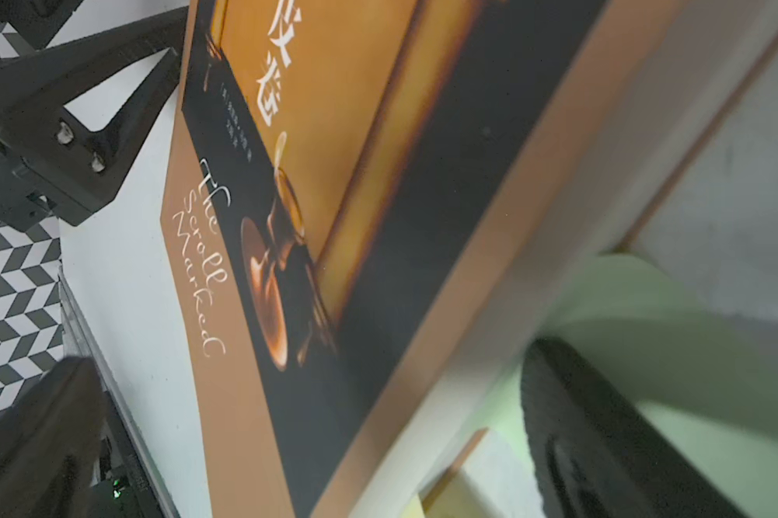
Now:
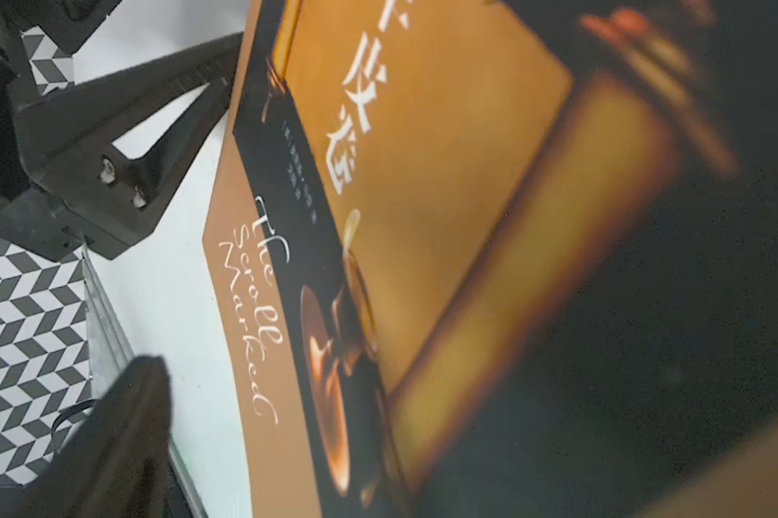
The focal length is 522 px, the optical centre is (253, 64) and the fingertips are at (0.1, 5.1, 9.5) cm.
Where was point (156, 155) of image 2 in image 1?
[114, 127]
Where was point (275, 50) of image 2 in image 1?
[212, 24]
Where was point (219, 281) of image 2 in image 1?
[173, 252]
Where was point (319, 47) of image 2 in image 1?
[248, 10]
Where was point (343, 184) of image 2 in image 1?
[271, 116]
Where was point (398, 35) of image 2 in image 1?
out of view
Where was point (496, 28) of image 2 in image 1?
out of view
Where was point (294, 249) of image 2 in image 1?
[234, 191]
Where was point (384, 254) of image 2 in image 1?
[306, 156]
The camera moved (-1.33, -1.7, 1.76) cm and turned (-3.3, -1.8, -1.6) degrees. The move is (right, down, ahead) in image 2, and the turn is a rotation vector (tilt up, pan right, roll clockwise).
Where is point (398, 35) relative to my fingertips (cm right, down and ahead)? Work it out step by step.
Match in image 1: out of view, so can't triangulate
Depth ≈ 10.1 cm
Right of the camera = (x − centre x) × depth ÷ focal length = (398 − 253) × 10.1 ÷ 522 = 2.8 cm
Down from the camera = (y − centre y) × depth ÷ focal length = (35 − 64) × 10.1 ÷ 522 = -0.6 cm
From the fingertips = (right, down, depth) − fingertips = (2.8, -0.6, 10.1) − (0.1, 5.1, 9.5) = (2.7, -5.7, 0.6) cm
Between the fingers? no
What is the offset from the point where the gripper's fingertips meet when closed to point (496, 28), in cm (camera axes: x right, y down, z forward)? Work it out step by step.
Match in image 1: out of view, so can't triangulate
Depth ≈ 7.9 cm
Right of the camera = (x − centre x) × depth ÷ focal length = (496 − 253) × 7.9 ÷ 522 = 3.7 cm
Down from the camera = (y − centre y) × depth ÷ focal length = (28 − 64) × 7.9 ÷ 522 = -0.5 cm
From the fingertips = (right, down, depth) − fingertips = (3.7, -0.5, 7.9) − (0.1, 5.1, 9.5) = (3.6, -5.6, -1.6) cm
Between the fingers? no
